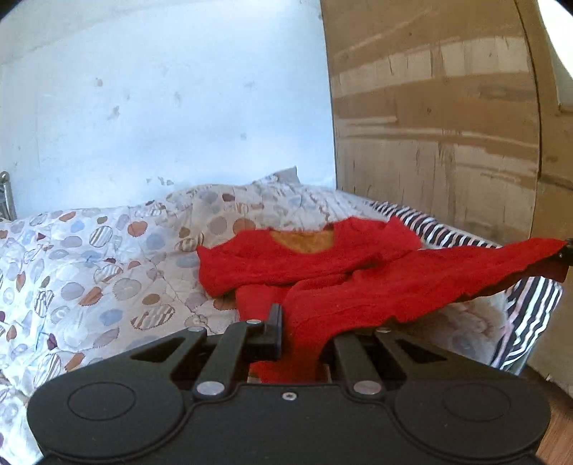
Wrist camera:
Q1. What distance is the spot at (197, 45) from the camera at in millimeters? Roughly is fine. Answer in a sentence.
A1. The spot at (197, 45) sits about 1181 mm away.

Q2. Which lies at a shorter distance from the camera: the spot at (418, 40) or the spot at (250, 240)? Answer in a sentence.
A2. Pretty sure it's the spot at (250, 240).

Q3. Out of the spot at (362, 211) and the spot at (74, 294), which one is the farther away? Answer in a sentence.
A3. The spot at (362, 211) is further away.

Q4. Is the spot at (248, 19) at a shallower depth than the spot at (64, 270)? Yes or no?
A4. No.

Q5. What's the distance between the spot at (418, 40) and the spot at (64, 270) in millimeters? Roughly is fine. Answer in a sentence.
A5. It's about 1449 mm.

Q6. How far would I have to move to get from the spot at (250, 240) to the spot at (362, 211) in a straight line in millimeters? Roughly is fine. Answer in a sentence.
A6. I get 395 mm.

